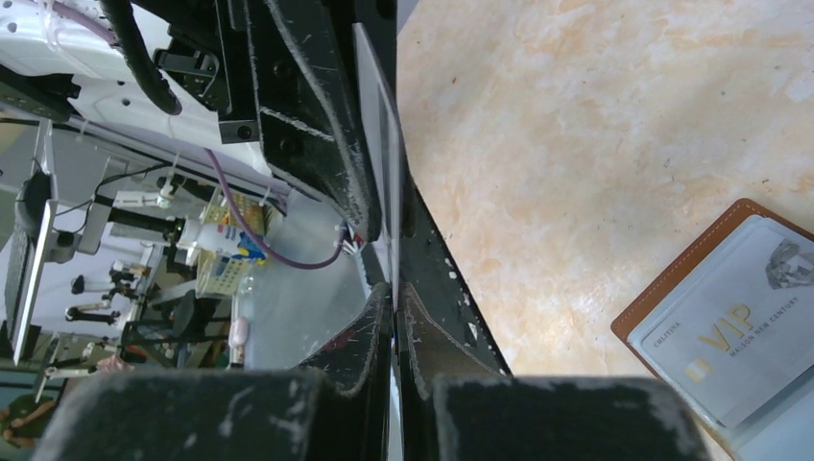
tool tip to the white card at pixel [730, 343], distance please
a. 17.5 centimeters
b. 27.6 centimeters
a
